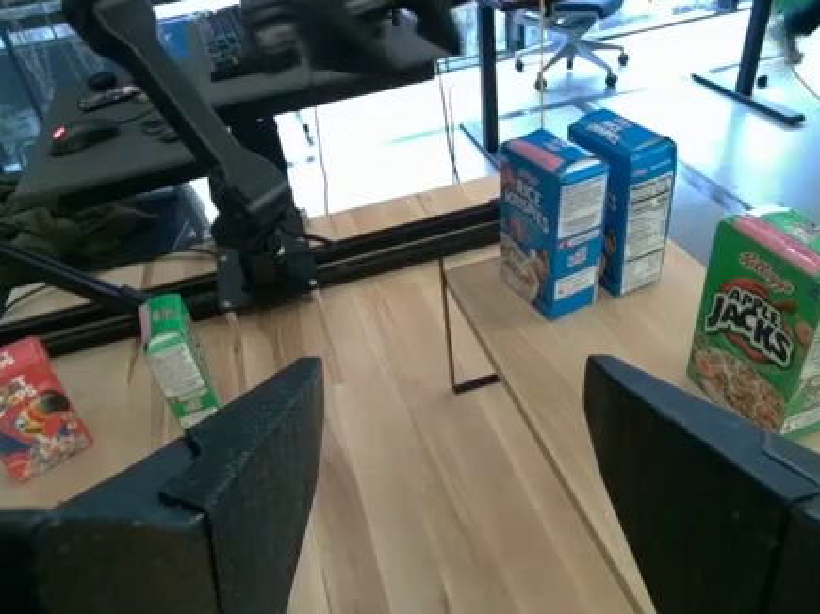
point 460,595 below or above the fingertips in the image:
Below
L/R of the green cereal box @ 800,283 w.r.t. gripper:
Right
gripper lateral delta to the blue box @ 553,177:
9 centimetres right
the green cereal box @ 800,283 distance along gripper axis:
18 centimetres
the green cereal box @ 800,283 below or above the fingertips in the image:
Above
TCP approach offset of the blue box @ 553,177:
30 centimetres
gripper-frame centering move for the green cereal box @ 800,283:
18 centimetres right, 5 centimetres down
